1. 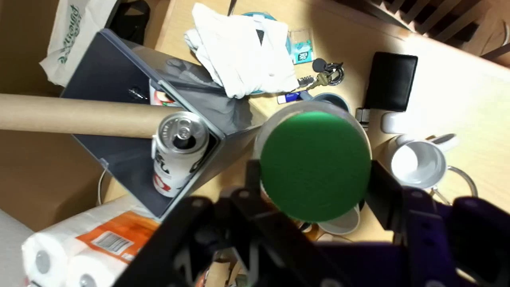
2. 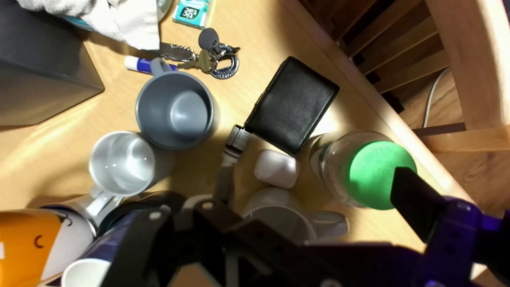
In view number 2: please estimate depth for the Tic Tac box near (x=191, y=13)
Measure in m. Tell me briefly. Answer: Maybe 0.393 m.
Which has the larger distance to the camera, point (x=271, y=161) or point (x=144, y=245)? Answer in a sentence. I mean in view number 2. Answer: The farther one is point (x=271, y=161).
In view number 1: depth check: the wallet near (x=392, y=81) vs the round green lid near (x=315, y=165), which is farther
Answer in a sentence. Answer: The wallet is more distant.
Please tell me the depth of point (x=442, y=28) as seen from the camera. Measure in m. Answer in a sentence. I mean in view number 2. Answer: It's about 0.354 m away.
